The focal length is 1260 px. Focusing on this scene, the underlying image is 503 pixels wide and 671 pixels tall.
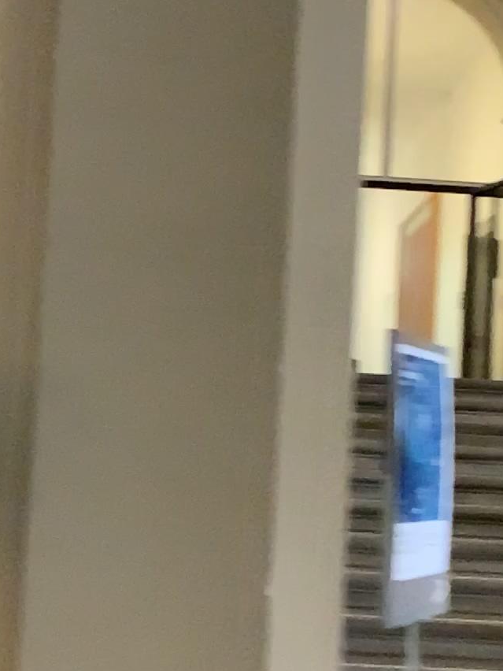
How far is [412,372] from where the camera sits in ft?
10.7

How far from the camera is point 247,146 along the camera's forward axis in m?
2.78

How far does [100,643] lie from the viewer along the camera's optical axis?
104 inches

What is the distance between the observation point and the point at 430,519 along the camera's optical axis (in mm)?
3303

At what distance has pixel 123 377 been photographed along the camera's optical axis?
8.91 ft

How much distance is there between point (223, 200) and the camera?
2.77 m

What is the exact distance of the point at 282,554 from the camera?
108 inches

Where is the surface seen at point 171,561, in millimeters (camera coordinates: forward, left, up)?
(2680, 173, -482)

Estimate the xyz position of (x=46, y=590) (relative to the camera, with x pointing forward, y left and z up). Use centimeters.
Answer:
(266, 44, -54)

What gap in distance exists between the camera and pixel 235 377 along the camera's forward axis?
8.95ft

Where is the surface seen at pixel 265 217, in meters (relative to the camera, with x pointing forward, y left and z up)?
(2.77, -0.03, 0.26)

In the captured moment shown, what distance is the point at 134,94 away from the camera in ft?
9.14
